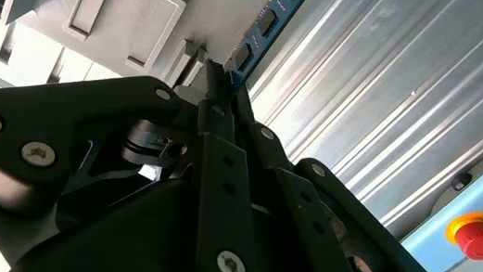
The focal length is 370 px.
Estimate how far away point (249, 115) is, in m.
0.141
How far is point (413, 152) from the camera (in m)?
0.301
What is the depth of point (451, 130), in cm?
28.8
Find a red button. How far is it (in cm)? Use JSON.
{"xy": [474, 237], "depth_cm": 27.6}
